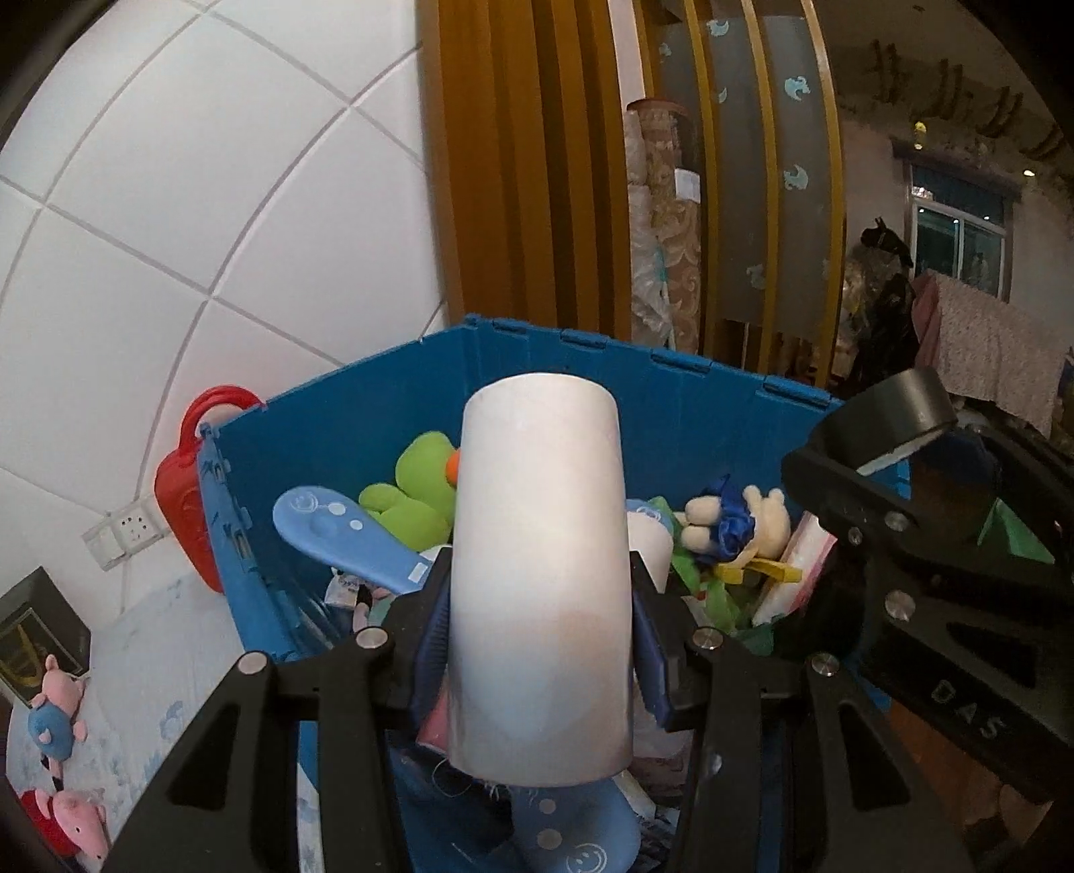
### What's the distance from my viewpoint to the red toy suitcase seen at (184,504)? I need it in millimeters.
~408 millimeters

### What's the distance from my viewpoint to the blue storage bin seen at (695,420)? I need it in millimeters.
~373 millimeters

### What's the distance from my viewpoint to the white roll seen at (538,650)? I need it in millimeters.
~77 millimeters

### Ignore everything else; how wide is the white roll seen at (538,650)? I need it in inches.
~1.6 inches

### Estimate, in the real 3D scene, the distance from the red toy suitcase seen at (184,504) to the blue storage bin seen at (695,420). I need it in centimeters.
~63.7 centimeters

